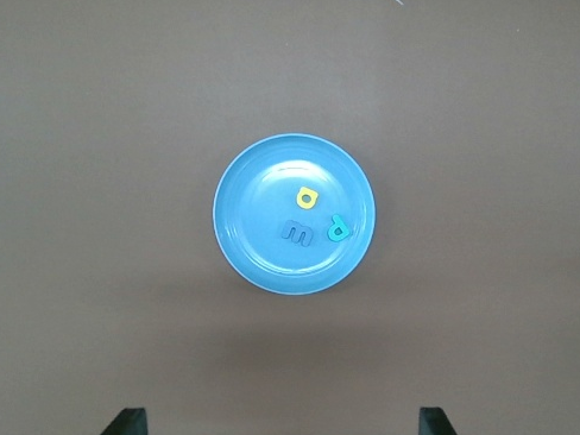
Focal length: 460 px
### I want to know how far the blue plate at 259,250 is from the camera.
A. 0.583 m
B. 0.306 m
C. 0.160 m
A.

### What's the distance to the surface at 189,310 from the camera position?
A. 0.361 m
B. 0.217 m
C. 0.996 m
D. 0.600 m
D.

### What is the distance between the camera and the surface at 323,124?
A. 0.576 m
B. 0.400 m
A.

